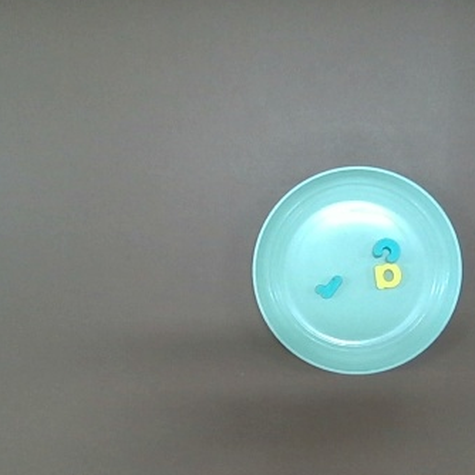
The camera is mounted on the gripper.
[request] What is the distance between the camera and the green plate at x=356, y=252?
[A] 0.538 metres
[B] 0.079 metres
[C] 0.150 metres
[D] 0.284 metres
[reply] A
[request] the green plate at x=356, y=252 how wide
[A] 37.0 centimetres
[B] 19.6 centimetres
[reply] B
